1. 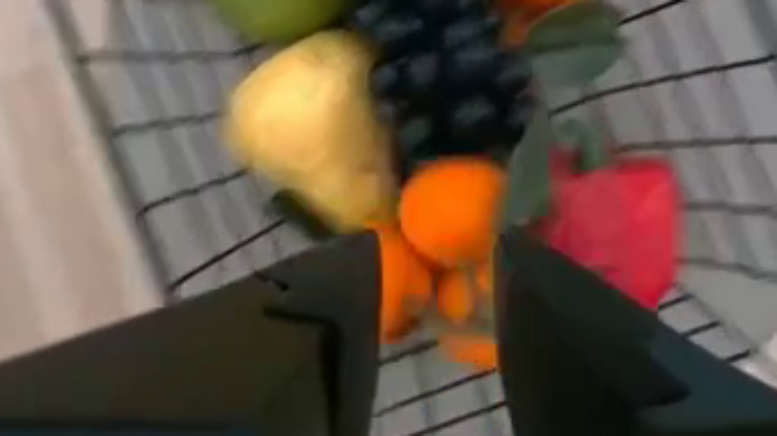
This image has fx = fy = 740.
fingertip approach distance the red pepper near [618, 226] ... 16.9 cm
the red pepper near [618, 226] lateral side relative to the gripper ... right
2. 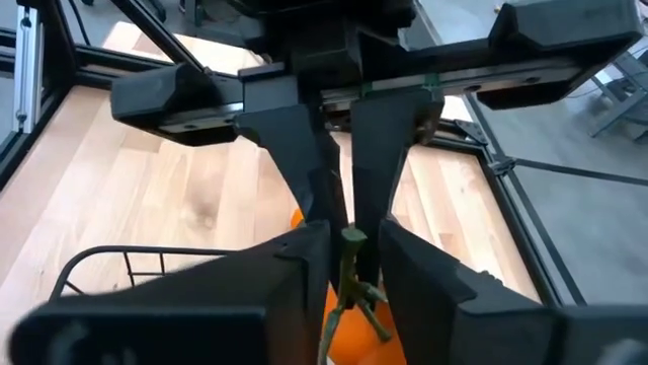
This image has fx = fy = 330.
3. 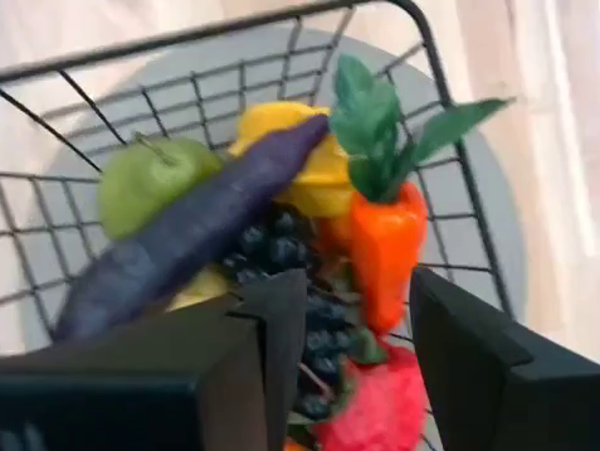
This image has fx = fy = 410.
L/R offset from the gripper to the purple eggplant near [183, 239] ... left: 6.9 cm
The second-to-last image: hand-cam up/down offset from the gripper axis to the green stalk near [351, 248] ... down: 1.2 cm
